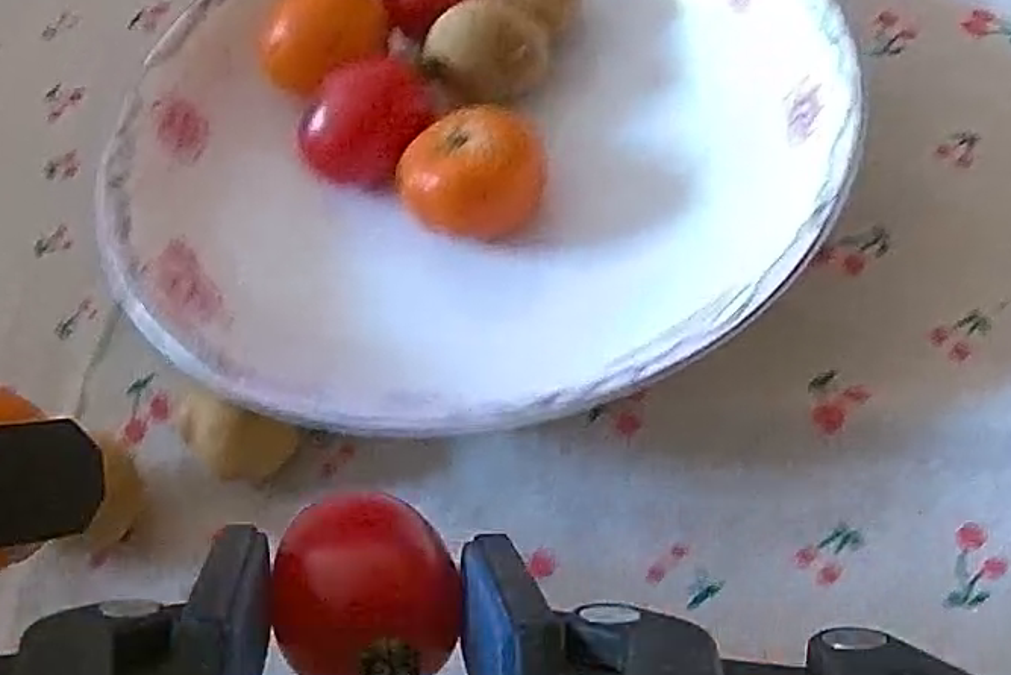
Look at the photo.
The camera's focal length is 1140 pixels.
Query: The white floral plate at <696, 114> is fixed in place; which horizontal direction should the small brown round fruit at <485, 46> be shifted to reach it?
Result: Right.
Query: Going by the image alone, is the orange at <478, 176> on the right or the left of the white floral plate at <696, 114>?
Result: Left.
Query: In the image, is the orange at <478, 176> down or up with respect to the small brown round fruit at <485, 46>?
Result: Down.
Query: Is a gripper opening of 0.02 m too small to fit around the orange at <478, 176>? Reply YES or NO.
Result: YES.
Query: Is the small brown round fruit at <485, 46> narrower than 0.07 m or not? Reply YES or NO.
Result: YES.
